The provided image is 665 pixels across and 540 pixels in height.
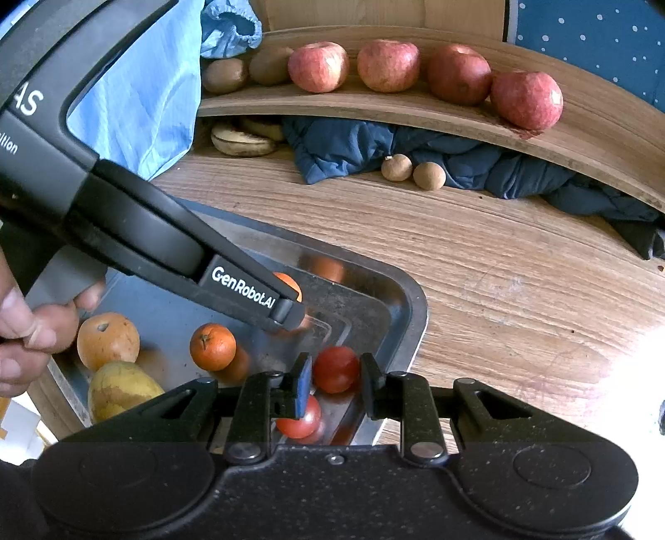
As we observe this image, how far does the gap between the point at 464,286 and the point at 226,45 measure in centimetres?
37.2

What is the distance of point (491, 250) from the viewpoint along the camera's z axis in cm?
22.3

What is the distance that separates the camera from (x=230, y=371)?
0.594 feet

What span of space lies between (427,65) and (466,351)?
25.9cm

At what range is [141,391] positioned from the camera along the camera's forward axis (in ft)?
0.428

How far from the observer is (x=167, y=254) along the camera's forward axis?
68 mm

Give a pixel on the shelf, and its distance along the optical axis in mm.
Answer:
[416,110], 239 mm

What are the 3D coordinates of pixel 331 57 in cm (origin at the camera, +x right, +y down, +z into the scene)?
(-0.5, -21.9, 23.9)

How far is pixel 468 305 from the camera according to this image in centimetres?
19.6

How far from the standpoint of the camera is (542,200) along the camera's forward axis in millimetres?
256

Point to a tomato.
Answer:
(336, 369)

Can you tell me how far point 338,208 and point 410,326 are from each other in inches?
5.22

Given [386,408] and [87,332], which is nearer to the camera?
[386,408]

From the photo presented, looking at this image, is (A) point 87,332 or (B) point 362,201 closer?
(A) point 87,332

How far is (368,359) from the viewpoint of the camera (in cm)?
12.7

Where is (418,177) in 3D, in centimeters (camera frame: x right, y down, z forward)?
(7.4, -9.8, 26.5)

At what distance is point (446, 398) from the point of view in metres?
0.088

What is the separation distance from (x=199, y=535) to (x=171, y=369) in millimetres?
178

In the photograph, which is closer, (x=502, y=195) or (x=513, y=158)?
(x=513, y=158)
